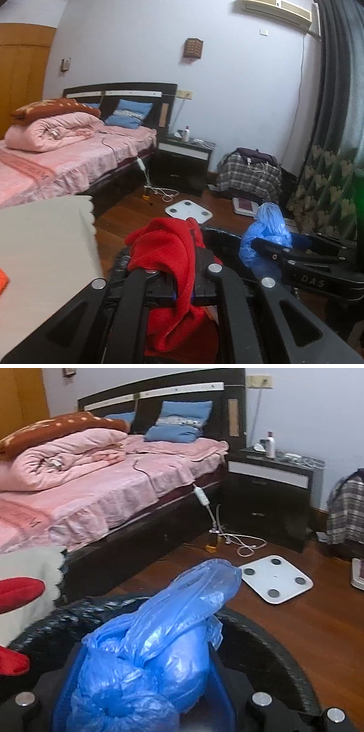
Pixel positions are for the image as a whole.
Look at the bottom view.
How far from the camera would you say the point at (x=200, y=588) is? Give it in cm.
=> It's 11.7 cm away.
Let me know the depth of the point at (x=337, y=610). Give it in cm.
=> Estimated at 95.9 cm.
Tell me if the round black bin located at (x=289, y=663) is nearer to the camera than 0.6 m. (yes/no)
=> yes
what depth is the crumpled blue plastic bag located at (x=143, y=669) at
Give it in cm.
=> It's roughly 9.2 cm from the lens.
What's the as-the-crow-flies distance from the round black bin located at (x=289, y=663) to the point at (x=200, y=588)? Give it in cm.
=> Roughly 17.7 cm.
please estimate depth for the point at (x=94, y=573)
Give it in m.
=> 1.041 m, roughly.
